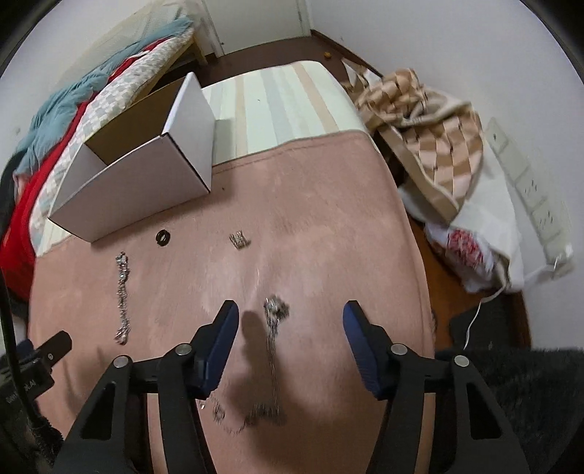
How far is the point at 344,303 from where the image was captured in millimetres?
128

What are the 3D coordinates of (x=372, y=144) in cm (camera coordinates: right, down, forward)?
(7.3, -9.2, 17.6)

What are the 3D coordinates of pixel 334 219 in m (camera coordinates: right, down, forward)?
(0.030, -0.019, 0.150)

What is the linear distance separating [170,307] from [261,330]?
0.237 feet

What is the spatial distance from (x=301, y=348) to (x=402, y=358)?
6.7cm

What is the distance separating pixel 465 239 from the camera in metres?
0.376

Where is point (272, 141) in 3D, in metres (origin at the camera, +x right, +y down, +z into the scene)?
(-0.016, -0.097, 0.189)

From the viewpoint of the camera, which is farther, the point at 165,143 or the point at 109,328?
the point at 109,328

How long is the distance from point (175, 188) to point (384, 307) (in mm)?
176

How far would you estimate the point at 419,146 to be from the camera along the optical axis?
0.469 metres

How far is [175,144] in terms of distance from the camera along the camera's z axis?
12.3cm

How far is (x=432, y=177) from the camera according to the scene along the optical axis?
0.443m

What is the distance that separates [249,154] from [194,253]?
0.329 feet

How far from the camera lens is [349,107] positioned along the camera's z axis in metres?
0.196

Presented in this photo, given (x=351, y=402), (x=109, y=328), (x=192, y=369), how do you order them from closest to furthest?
(x=192, y=369) → (x=351, y=402) → (x=109, y=328)

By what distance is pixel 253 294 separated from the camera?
5.47 inches

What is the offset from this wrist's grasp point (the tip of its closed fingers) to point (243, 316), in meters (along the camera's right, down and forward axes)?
(-0.031, 0.007, 0.005)

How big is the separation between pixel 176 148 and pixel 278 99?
14.9 centimetres

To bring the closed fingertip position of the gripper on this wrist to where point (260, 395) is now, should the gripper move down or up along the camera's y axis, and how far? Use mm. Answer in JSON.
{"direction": "down", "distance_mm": 53}

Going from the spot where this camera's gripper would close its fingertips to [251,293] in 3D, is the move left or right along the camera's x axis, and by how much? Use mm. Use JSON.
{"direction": "left", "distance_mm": 26}

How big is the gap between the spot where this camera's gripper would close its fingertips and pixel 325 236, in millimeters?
51

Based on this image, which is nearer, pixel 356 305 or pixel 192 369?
pixel 192 369

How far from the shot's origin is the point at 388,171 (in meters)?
0.171

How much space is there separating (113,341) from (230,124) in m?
0.247

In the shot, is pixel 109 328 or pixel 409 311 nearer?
pixel 409 311

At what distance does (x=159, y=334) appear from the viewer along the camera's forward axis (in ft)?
0.449

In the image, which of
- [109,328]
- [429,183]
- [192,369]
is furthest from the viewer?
[429,183]
